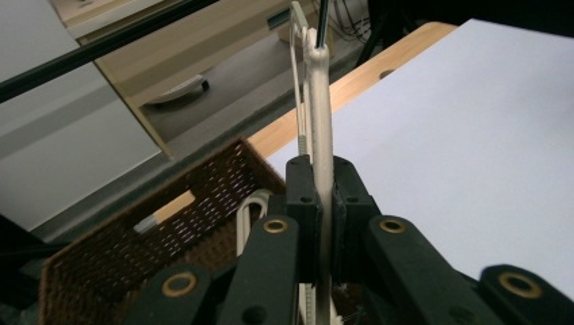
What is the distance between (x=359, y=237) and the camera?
0.257 feet

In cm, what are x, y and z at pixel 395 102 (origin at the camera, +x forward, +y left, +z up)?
(53.7, -20.2, 10.9)

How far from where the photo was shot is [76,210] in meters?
1.39

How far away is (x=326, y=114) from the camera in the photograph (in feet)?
0.26

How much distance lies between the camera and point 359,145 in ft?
1.59

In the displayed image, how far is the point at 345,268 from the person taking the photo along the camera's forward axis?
0.266ft

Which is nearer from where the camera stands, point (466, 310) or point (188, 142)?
point (466, 310)

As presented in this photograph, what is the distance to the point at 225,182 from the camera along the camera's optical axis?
15.83 inches

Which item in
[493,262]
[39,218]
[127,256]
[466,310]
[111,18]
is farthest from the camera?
[39,218]

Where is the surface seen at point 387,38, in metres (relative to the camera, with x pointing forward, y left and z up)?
(1.638, -0.573, 0.692)

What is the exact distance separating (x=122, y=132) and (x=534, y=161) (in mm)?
1449

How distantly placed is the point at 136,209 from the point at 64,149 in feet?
3.83

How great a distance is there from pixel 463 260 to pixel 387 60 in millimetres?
478

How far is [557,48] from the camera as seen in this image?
53.6 centimetres

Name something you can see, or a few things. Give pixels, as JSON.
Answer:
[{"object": "hanger", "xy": [320, 102]}]

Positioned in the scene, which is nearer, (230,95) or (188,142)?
(188,142)

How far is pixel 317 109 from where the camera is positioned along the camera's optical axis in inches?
3.19

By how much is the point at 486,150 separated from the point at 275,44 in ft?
6.53
